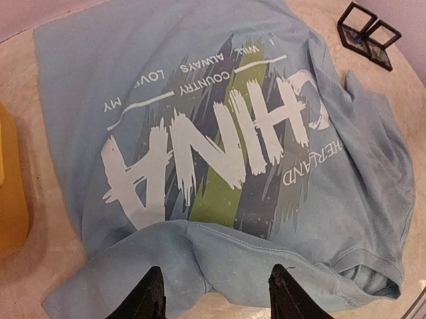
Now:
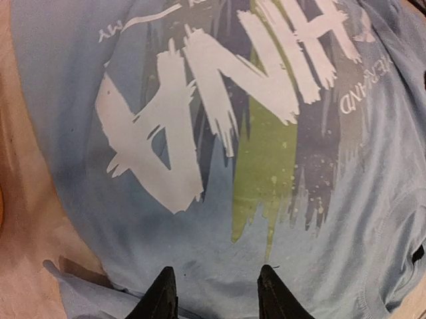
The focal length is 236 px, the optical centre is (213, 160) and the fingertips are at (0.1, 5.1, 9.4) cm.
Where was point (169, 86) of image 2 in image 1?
[155, 151]
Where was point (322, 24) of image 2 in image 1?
[280, 114]
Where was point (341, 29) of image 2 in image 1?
[297, 117]
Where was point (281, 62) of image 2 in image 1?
[239, 142]
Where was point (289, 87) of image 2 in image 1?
[241, 161]
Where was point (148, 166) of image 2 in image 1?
[131, 201]
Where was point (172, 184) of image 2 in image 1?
[145, 217]
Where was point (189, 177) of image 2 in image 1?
[157, 214]
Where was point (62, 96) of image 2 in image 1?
[77, 147]
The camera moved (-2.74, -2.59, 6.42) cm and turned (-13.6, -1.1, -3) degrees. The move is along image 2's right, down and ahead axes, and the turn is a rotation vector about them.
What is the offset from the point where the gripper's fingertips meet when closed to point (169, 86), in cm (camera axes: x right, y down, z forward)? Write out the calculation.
Match in image 1: (155, 151)
Lens distortion: small
Without the rotation = (155, 151) rotated by (13.6, 1.1, 3) degrees = (160, 90)
Disparity in x = 160 − 169 = -9 px, too small to triangulate
Depth by eye ≈ 16.5 cm
Right of the camera ≈ -3.2 cm
Down from the camera ≈ -5.4 cm
Offset = (right, down, depth) − fingertips = (-3.2, -5.4, 16.5) − (0.1, 5.1, 9.4) = (-3.3, -10.5, 7.1) cm
Between the fingers? no
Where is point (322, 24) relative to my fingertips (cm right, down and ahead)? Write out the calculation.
Match in image 1: (280, 114)
Lens distortion: too large to triangulate
Depth by eye ≈ 18.8 cm
Right of the camera ≈ 10.7 cm
Down from the camera ≈ -13.3 cm
Offset = (right, down, depth) − fingertips = (10.7, -13.3, 18.8) − (0.1, 5.1, 9.4) = (10.6, -18.4, 9.4) cm
Between the fingers? no
